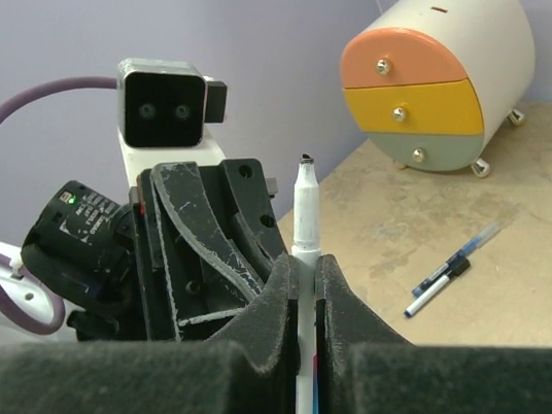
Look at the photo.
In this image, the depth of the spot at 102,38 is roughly 671mm.
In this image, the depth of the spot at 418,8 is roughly 573mm.
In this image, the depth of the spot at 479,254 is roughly 541mm.
